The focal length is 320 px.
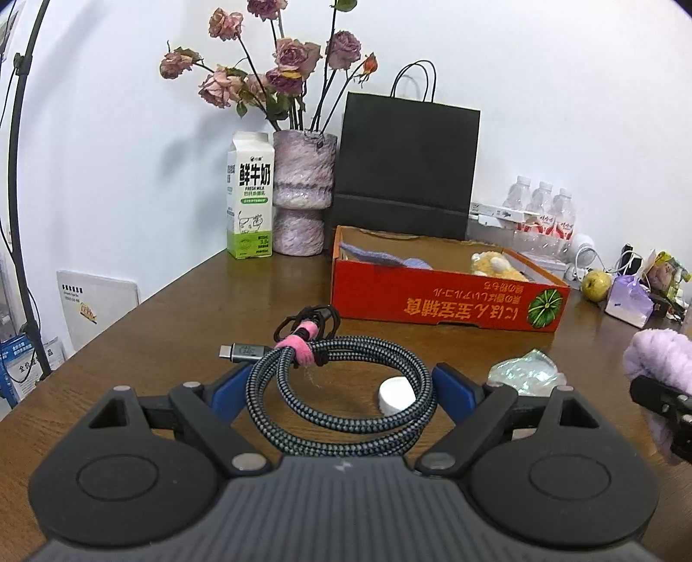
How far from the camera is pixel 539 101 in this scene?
22.59 inches

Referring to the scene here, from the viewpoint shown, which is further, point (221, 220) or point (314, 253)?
point (221, 220)

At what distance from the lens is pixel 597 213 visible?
647 millimetres

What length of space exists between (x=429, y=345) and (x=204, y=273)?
0.37 meters

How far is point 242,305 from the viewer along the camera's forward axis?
393 mm

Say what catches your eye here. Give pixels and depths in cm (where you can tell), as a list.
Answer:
- pink strap (298, 342): 16.8 cm
- wooden table (173, 329): 31.8 cm
- bluish-purple cloth (380, 257): 35.7 cm
- coiled braided cable (341, 389)

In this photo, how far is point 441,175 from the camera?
556mm

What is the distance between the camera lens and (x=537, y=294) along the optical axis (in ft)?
1.22

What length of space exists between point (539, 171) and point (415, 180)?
13.87 inches

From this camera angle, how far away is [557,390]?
3.33 inches

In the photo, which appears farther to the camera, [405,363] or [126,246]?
[126,246]

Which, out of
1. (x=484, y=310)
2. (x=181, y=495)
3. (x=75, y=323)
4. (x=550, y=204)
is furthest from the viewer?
(x=75, y=323)

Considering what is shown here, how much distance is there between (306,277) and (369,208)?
0.608 feet

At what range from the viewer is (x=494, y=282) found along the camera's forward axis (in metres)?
0.37

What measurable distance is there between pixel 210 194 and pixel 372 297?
1.795 ft

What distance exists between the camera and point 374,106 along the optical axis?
53.1cm

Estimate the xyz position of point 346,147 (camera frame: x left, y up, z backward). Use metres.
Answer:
(-0.004, 0.260, -0.558)

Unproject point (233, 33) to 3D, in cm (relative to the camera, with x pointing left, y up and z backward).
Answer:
(20.5, 47.1, -43.2)
